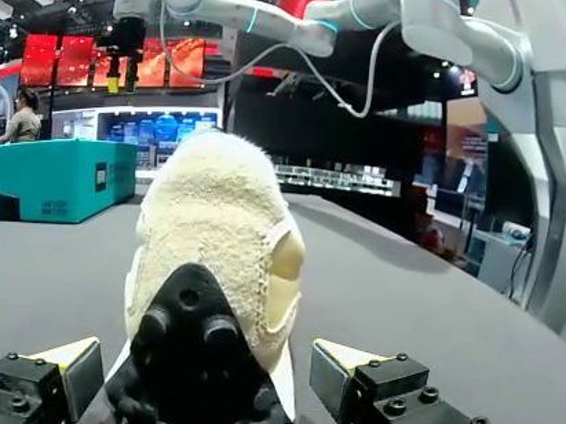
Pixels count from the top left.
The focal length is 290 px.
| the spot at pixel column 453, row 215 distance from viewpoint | 3.772m. |
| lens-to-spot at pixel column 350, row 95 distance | 2.909m. |
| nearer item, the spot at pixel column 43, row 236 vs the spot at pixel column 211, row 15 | The spot at pixel column 43, row 236. |
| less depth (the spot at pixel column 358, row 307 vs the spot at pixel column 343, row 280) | The spot at pixel column 358, row 307. |
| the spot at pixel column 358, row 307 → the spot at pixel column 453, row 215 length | 4.308m. |
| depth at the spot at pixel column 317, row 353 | 0.108m. |
